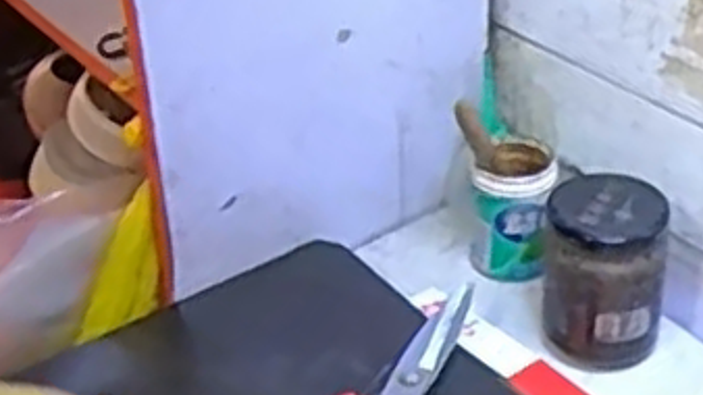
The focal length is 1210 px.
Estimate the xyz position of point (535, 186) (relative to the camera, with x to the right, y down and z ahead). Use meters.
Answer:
(0.113, -0.007, 0.757)

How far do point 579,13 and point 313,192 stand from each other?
203mm

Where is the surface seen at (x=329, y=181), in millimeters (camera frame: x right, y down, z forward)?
(-15, -10, 803)

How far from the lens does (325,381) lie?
70.5 centimetres

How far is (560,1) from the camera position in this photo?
0.768 m

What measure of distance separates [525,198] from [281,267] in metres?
0.160

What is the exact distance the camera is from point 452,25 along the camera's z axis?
2.607 ft

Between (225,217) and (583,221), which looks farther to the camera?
(225,217)

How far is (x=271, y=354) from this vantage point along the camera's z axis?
72.8 cm

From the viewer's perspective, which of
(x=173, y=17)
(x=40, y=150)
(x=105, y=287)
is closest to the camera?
(x=173, y=17)

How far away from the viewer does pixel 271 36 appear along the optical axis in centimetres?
71.9

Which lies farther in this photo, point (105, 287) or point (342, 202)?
point (342, 202)

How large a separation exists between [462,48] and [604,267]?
0.655 ft

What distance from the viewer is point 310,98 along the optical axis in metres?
0.762

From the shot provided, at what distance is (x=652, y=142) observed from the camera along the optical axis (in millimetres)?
742

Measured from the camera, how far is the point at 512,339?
0.743 meters

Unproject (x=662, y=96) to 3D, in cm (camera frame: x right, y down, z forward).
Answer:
(18.1, -5.9, 72.4)

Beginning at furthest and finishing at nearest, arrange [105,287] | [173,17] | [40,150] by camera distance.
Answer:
[40,150], [105,287], [173,17]

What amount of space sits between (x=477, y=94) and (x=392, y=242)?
117 mm

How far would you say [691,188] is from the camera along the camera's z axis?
73.0 cm

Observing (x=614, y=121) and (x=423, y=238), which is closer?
(x=614, y=121)

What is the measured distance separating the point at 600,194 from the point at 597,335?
80 millimetres

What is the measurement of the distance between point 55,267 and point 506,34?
0.339 metres
